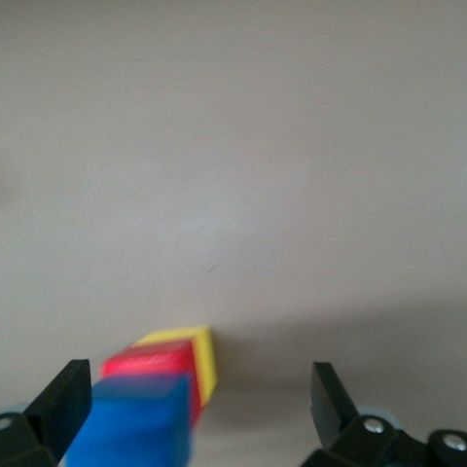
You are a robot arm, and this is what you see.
Query: Gripper needs to go left or right to reach the blue block @ (138, 421)? Return JSON.
Result: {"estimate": "left"}
